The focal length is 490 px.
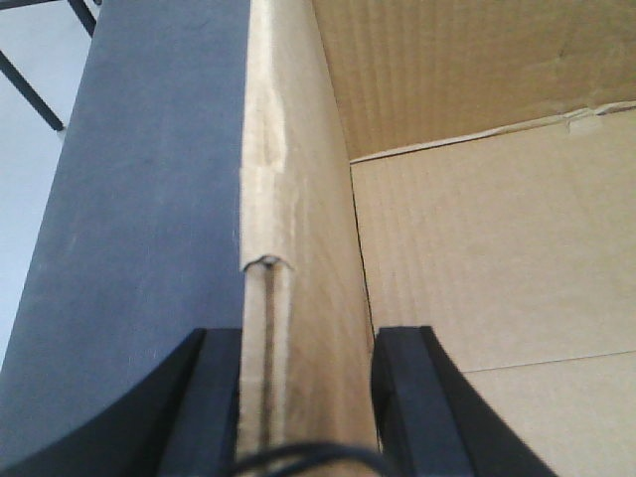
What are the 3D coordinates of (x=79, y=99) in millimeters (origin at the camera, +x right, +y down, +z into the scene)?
(-303, -157, 668)

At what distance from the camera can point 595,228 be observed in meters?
0.28

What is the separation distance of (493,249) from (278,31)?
207 millimetres

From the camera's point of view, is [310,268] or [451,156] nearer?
[310,268]

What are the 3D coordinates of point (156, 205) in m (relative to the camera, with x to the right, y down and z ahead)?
(-0.164, -0.013, 0.544)

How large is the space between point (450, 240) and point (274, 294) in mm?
228

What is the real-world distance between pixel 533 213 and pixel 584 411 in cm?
11.1

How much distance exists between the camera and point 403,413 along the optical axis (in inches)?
2.97

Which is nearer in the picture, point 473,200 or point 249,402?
point 249,402

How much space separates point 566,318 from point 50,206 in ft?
1.77

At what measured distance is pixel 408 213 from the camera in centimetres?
30.6

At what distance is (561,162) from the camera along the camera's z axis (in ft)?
1.00

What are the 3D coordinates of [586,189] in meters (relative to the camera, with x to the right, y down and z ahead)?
(0.168, -0.016, 0.297)

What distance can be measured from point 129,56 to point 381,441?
0.70 m

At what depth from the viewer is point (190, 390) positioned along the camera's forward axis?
0.08m

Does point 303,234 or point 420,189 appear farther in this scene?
point 420,189

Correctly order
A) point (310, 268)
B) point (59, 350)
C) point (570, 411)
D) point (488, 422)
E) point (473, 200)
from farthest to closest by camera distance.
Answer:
point (59, 350), point (473, 200), point (570, 411), point (310, 268), point (488, 422)

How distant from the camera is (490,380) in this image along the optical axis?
10.20 inches

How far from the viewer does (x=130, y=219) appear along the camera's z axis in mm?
542

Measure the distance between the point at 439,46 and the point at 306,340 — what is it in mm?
207

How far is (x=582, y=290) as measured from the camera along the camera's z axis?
27.1 cm

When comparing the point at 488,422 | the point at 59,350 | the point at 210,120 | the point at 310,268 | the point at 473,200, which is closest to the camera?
the point at 488,422

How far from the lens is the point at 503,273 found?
0.28 meters
